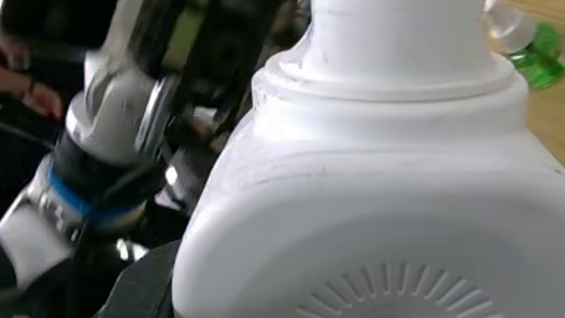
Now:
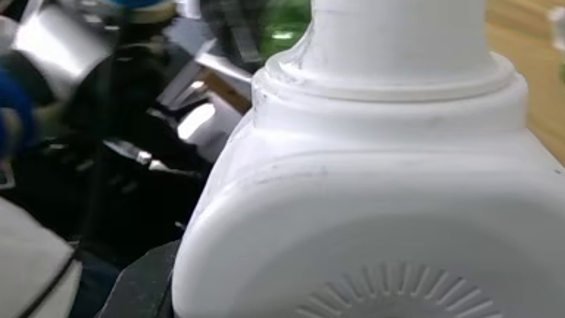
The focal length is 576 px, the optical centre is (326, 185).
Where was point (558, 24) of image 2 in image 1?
[490, 14]
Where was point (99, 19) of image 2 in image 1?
moved
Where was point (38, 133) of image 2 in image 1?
moved
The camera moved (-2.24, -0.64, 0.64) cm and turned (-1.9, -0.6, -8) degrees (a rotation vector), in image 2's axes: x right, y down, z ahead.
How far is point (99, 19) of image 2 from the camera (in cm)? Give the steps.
Same point in image 1: it moved, so can't triangulate
Estimated depth ~ 30.4 cm
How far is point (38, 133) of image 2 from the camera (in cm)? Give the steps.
Same point in image 1: it moved, so can't triangulate
Estimated depth ~ 32.4 cm
